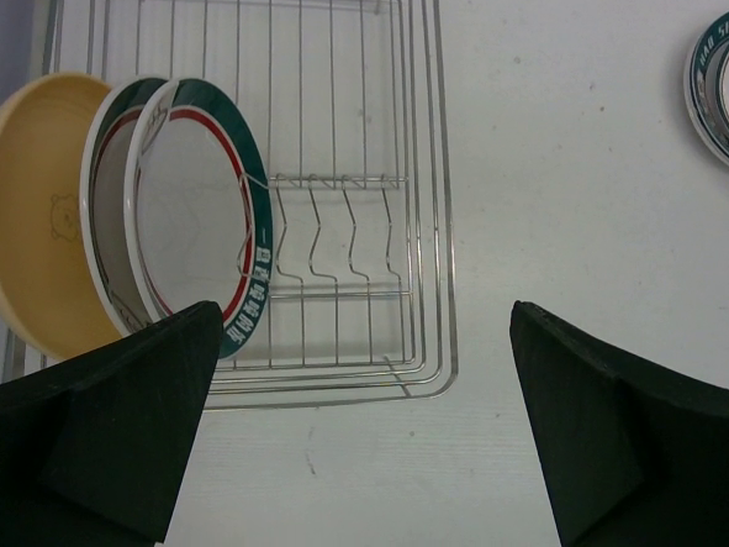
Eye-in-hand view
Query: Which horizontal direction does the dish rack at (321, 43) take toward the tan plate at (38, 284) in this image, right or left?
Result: left
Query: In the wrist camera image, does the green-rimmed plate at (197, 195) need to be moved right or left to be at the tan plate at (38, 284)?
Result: left
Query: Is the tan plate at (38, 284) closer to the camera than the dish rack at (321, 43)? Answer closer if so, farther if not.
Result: closer
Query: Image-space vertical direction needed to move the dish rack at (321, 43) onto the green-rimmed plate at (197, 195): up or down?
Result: down
